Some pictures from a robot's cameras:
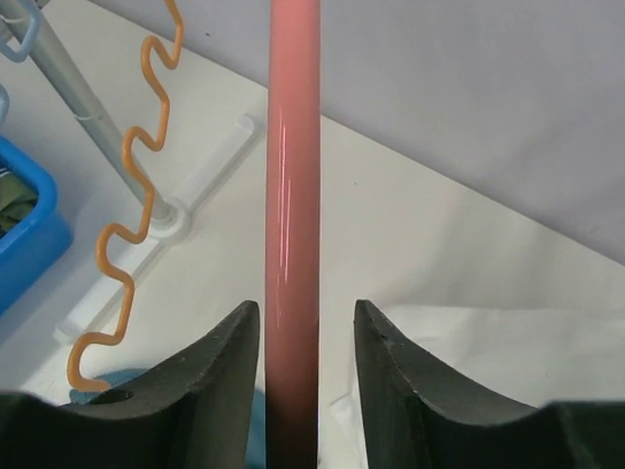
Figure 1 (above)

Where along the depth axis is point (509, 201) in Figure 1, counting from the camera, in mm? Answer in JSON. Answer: {"answer_mm": 619}
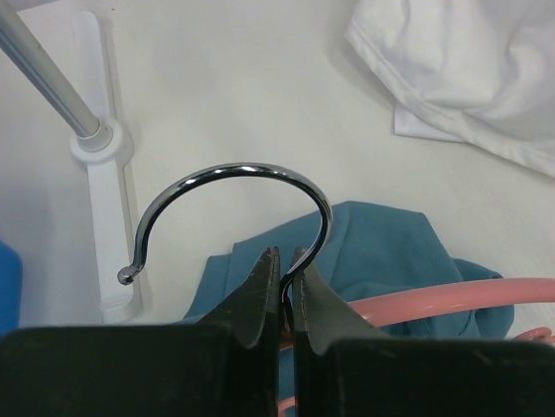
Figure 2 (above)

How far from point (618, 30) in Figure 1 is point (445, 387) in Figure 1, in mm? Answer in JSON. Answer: {"answer_mm": 418}
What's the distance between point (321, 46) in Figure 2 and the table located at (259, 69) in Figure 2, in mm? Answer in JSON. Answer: {"answer_mm": 81}
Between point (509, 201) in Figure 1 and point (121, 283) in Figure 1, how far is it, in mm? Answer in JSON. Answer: {"answer_mm": 522}
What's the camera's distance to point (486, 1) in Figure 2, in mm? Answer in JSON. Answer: {"answer_mm": 358}
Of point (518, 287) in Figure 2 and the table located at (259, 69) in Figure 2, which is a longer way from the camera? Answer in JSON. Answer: {"answer": "table located at (259, 69) in Figure 2"}
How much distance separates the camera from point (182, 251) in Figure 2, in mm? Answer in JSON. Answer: {"answer_mm": 374}
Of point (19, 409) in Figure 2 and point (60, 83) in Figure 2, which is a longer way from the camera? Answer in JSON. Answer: {"answer": "point (60, 83) in Figure 2"}
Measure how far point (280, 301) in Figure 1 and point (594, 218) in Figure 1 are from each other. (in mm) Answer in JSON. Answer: {"answer_mm": 593}
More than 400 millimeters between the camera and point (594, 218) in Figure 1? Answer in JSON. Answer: {"answer": true}
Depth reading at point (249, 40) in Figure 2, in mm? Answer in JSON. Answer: {"answer_mm": 471}
